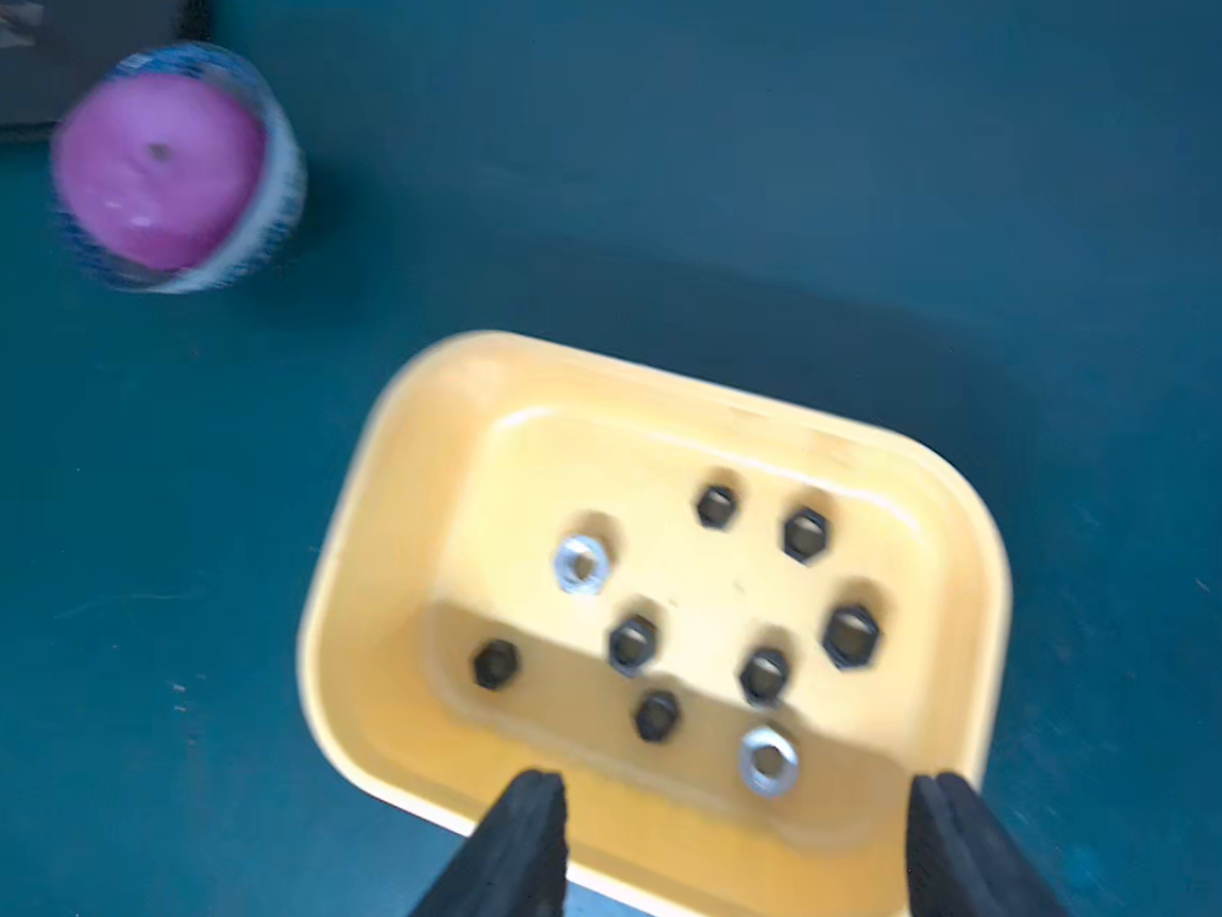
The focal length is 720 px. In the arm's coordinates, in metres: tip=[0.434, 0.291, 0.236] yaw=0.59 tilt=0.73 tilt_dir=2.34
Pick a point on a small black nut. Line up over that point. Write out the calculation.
Small black nut: at (851, 639)
Spot straight below the gripper: (792, 678)
Gap right in the image ~ 0.024 m
Gap up in the image ~ 0.015 m
Image right, in the arm's axes = (cos(yaw), sin(yaw)) = (cos(0.59), sin(0.59)) = (0.831, 0.556)
Image up, in the arm's axes = (-sin(yaw), cos(yaw)) = (-0.556, 0.831)
Move = gap right * image right + gap up * image up = 0.024 * (0.831, 0.556) + 0.015 * (-0.556, 0.831) = (0.012, 0.026) m
Goal = tip + move = (0.434, 0.291) + (0.012, 0.026) = (0.446, 0.317) m
Distance to move = sqrt(0.012**2 + 0.026**2) = 0.029 m
Lined up before the move (within 0.02 m)? 0.029 >= 0.02, so no
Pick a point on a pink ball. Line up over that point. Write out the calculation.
Pink ball: at (156, 147)
Spot straight below the gripper: (792, 678)
Gap right in the image ~ -0.269 m
Gap up in the image ~ 0.206 m
Image right, in the arm's axes = (cos(yaw), sin(yaw)) = (cos(0.59), sin(0.59)) = (0.831, 0.556)
Image up, in the arm's axes = (-sin(yaw), cos(yaw)) = (-0.556, 0.831)
Move = gap right * image right + gap up * image up = -0.269 * (0.831, 0.556) + 0.206 * (-0.556, 0.831) = (-0.338, 0.022) m
Goal = tip + move = (0.434, 0.291) + (-0.338, 0.022) = (0.096, 0.313) m
Distance to move = sqrt((-0.338)**2 + 0.022**2) = 0.339 m
Lined up before the move (within 0.02 m)? 0.339 >= 0.02, so no
